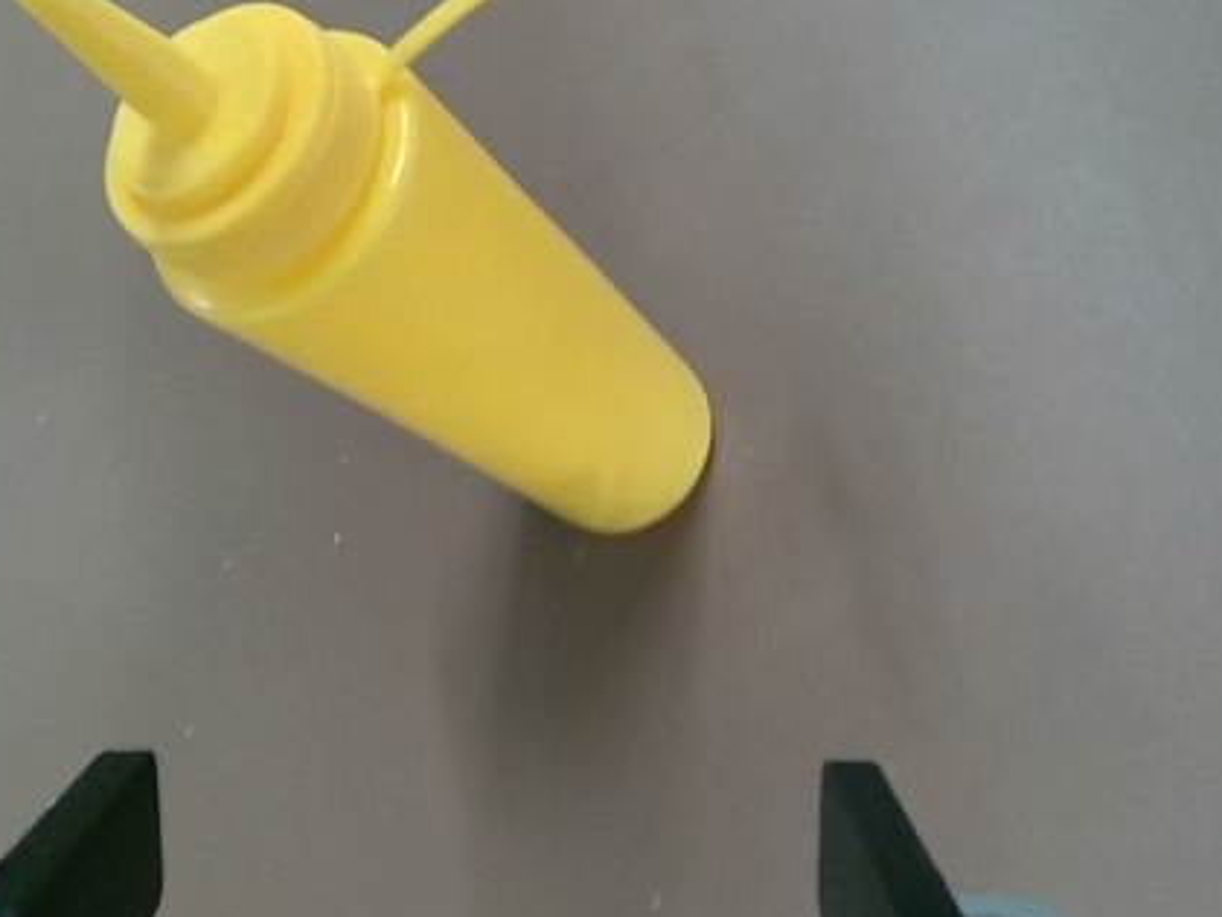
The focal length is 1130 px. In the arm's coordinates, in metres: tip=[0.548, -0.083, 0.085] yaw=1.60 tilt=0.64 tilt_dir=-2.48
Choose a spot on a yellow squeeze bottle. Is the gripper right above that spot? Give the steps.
Yellow squeeze bottle: at (318, 211)
Spot straight below the gripper: (691, 796)
Offset right in the picture ~ 0.000 m
Offset up in the picture ~ 0.067 m
Picture right, in the arm's axes = (cos(yaw), sin(yaw)) = (cos(1.60), sin(1.60)) = (-0.029, 1.000)
Picture up, in the arm's axes = (-sin(yaw), cos(yaw)) = (-1.000, -0.029)
Move = offset right * picture right + offset up * picture up = 0.000 * (-0.029, 1.000) + 0.067 * (-1.000, -0.029) = (-0.067, -0.002) m
Target = tip + move = (0.548, -0.083) + (-0.067, -0.002) = (0.481, -0.085) m
Length of the move = sqrt((-0.067)**2 + (-0.002)**2) = 0.067 m
Lined up (within 0.02 m)? 0.067 >= 0.02, so no
